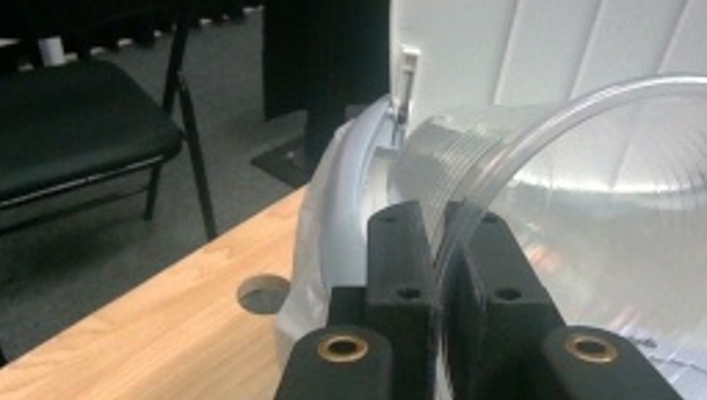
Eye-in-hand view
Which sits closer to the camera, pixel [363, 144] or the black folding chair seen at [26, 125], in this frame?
pixel [363, 144]
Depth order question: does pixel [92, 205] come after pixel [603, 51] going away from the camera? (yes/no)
yes
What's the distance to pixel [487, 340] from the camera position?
8.0 cm
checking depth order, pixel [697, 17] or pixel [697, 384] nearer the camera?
pixel [697, 384]
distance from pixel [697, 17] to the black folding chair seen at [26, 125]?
103.9 cm
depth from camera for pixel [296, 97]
163.5 cm
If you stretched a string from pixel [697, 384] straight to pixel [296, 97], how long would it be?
153.6 cm
